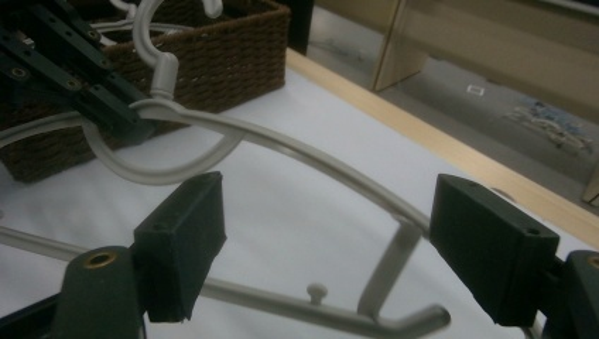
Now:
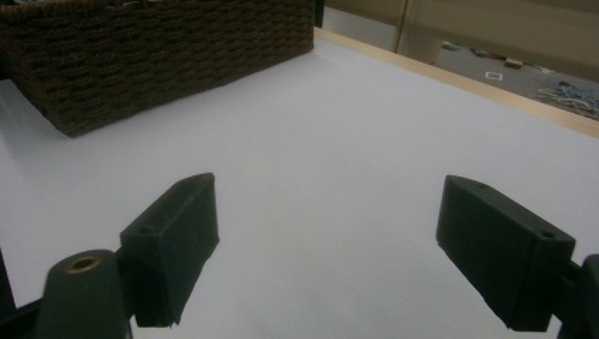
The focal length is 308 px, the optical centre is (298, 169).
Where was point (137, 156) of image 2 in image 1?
[92, 210]
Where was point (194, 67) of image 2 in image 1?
hidden
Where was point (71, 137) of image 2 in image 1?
[26, 184]
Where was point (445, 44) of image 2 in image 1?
[432, 54]
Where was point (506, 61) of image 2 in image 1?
[488, 78]
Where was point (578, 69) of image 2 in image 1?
[549, 98]
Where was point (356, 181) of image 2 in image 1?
[299, 251]
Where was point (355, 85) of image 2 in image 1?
[318, 133]
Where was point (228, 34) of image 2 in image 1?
[194, 80]
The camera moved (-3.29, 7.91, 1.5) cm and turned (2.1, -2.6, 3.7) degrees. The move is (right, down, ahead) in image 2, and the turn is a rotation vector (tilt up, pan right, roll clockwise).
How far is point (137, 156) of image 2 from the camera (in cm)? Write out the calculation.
Match in image 1: (92, 210)
Lens distortion: small
With the camera's turn undone = (92, 210) rotated by (-2.1, 2.6, -3.7) degrees = (114, 233)
Parallax in y = 233 - 156 = 77 px
Pixels from centre = 233 - 169 = 64 px
Depth = (focal length · move down - pixels from centre · move ahead) / parallax = (308 · 7.91 - 64 · 1.5) / 77 = (2436.28 - 96) / 77 = 2340.28 / 77 = 30.4 cm
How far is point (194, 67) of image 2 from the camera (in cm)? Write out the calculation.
Match in image 1: hidden, so can't triangulate
Depth by eye ≈ 37.5 cm
